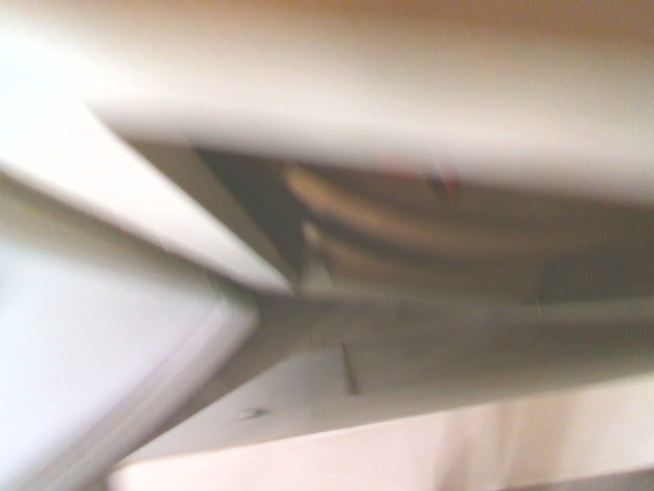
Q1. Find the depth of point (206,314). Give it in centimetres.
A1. 61.4 cm

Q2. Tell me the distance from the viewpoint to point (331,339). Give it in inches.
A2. 35.6 in

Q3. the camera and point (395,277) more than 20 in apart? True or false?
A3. true

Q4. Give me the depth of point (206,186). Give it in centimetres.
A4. 28.1 cm

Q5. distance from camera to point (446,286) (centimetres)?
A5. 82.3 cm

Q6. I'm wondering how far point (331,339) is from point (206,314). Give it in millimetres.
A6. 324 mm

